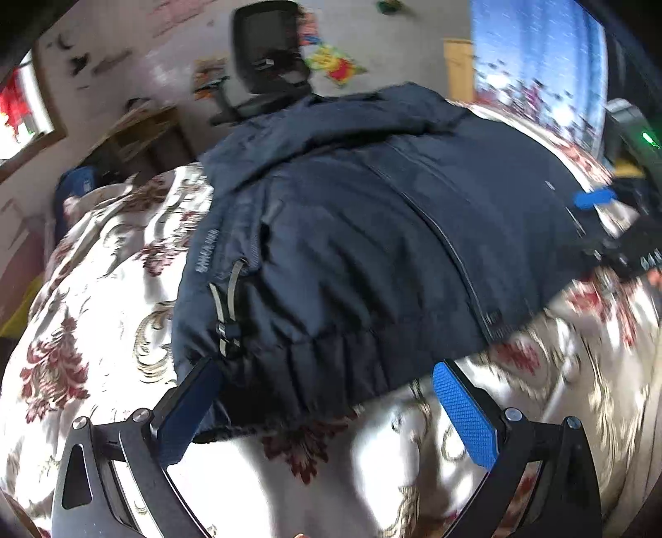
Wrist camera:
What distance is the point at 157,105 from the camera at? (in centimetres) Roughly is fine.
115 cm
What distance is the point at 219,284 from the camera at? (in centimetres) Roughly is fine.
15 cm
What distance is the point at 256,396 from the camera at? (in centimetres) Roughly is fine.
12 cm
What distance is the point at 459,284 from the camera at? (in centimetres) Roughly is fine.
16 cm
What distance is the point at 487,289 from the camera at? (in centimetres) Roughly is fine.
16 cm
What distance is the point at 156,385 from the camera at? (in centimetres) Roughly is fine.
17 cm
